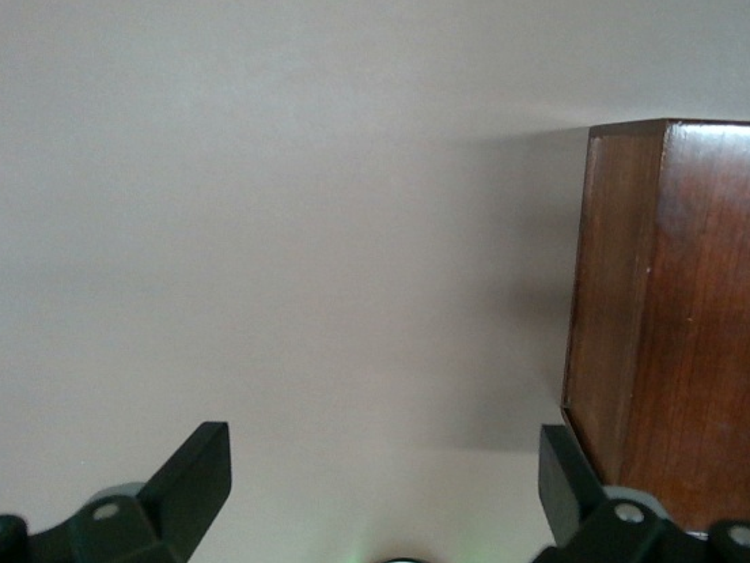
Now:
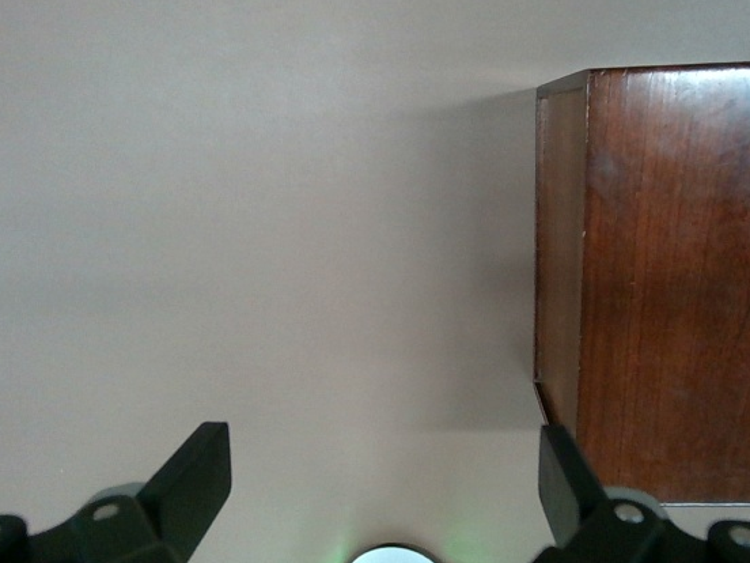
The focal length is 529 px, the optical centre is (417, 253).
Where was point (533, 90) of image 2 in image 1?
[586, 129]
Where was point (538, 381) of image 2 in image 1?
[567, 407]
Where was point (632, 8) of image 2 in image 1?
[685, 61]
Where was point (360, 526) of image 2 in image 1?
[374, 540]
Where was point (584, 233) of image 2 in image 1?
[649, 268]
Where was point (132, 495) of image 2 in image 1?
on the gripper
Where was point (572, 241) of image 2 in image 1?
[631, 275]
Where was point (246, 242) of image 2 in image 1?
[294, 250]
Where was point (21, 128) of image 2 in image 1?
[85, 122]
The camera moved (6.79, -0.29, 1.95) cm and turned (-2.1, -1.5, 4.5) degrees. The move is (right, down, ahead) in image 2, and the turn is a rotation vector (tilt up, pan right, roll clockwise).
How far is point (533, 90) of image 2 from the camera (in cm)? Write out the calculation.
In image 1: (586, 129)
Lens distortion: small
With the camera's turn undone = (586, 129) rotated by (2.1, 1.5, -4.5) degrees = (592, 93)
Shift in x = 592 - 533 = 59 px
Pixels from centre = 592 - 417 = 175 px
Depth = (focal length * move right - pixels from centre * move ahead) / shift = (529 * 6.79 - 175 * 1.95) / 59 = (3591.91 - 341.25) / 59 = 3250.66 / 59 = 55.1 cm
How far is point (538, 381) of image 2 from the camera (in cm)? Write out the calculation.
In image 1: (567, 407)
Lens distortion: small
With the camera's turn undone = (567, 407) rotated by (2.1, 1.5, -4.5) degrees = (591, 375)
Shift in x = 591 - 538 = 53 px
Pixels from centre = 591 - 417 = 174 px
Depth = (focal length * move right - pixels from centre * move ahead) / shift = (529 * 6.79 - 174 * 1.95) / 53 = (3591.91 - 339.3) / 53 = 3252.61 / 53 = 61.4 cm
